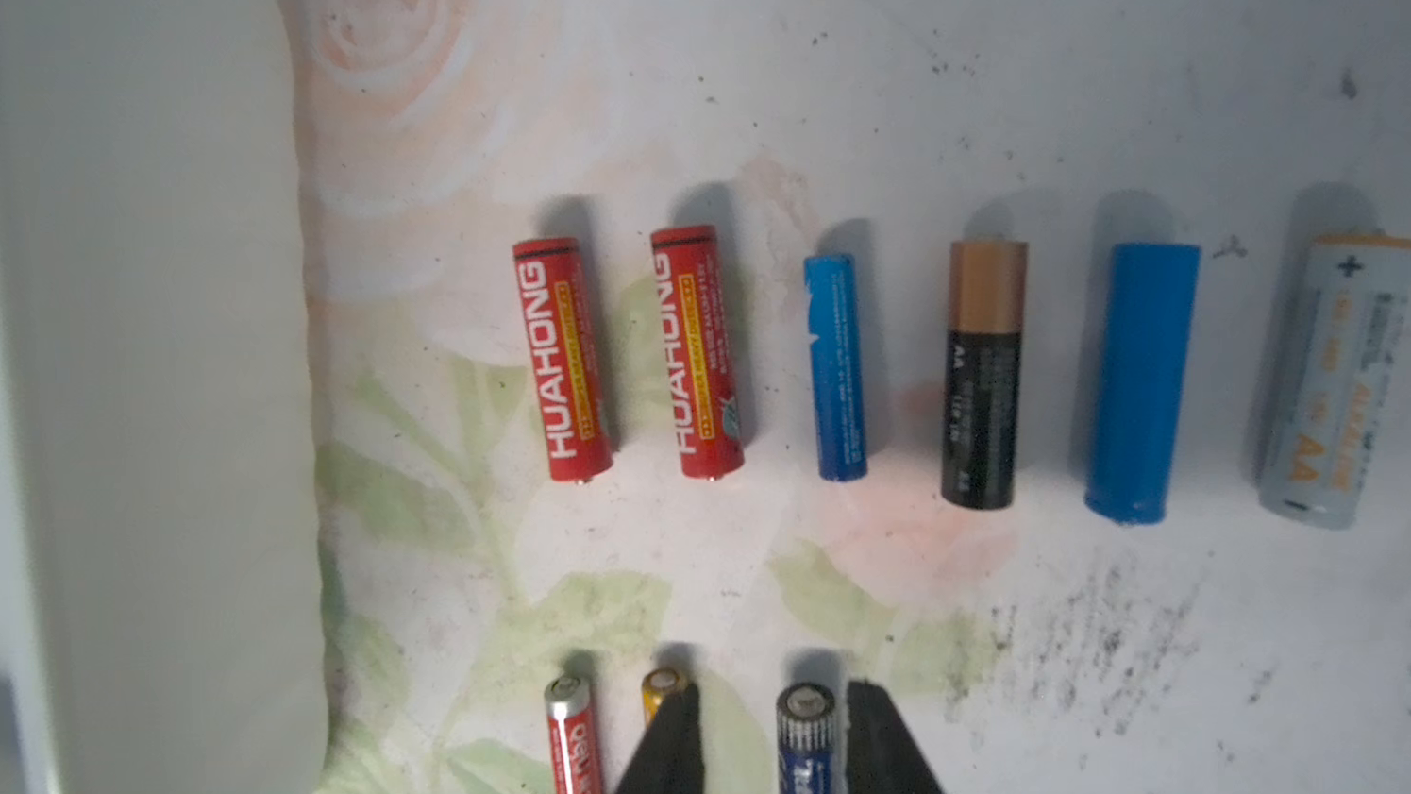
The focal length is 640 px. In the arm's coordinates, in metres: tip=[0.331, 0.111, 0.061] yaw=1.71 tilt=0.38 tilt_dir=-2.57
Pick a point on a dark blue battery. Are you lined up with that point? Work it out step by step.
Dark blue battery: pixel (808, 783)
Going straight down, the gripper lands at: (791, 559)
Error right in the image ≈ 0.005 m
Error up in the image ≈ -0.043 m
Image right, in the arm's axes = (cos(yaw), sin(yaw)) = (cos(1.71), sin(1.71)) = (-0.139, 0.990)
Image up, in the arm's axes = (-sin(yaw), cos(yaw)) = (-0.990, -0.139)
Move = error right × image right + error up × image up = 0.005 × (-0.139, 0.990) + (-0.043) × (-0.990, -0.139) = (0.042, 0.011) m
New position = tip + move = (0.331, 0.111) + (0.042, 0.011) = (0.373, 0.122) m
Distance to move = √(0.042² + 0.011²) = 0.043 m
Lined up (within 0.02 m)? 0.043 ≥ 0.02, so no
